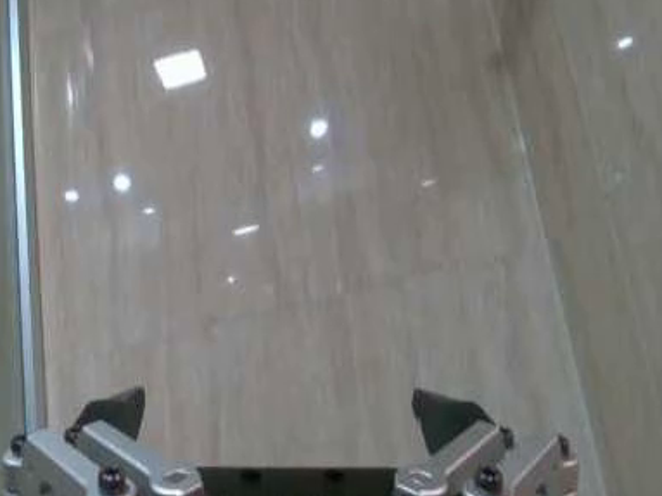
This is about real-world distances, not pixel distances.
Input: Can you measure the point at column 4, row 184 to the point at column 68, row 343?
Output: Approximately 28.8 centimetres
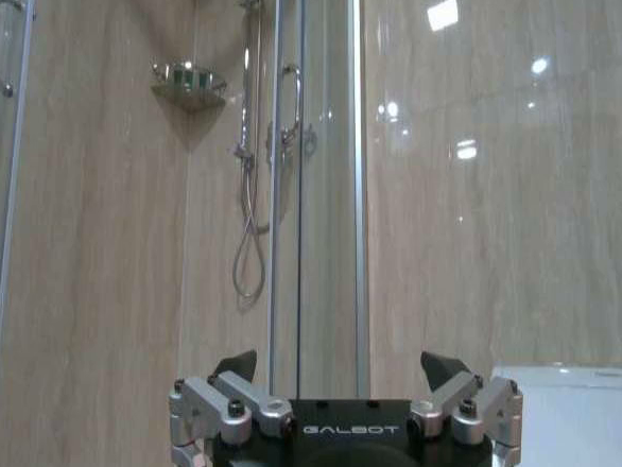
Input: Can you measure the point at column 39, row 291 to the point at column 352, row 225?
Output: Approximately 96.7 centimetres
